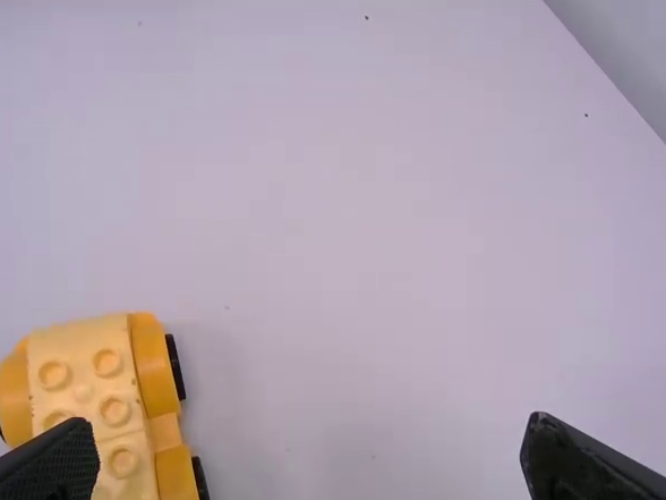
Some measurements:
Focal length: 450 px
From the end effector fingertips to the yellow car @ (116, 375) it is 7.9 centimeters.
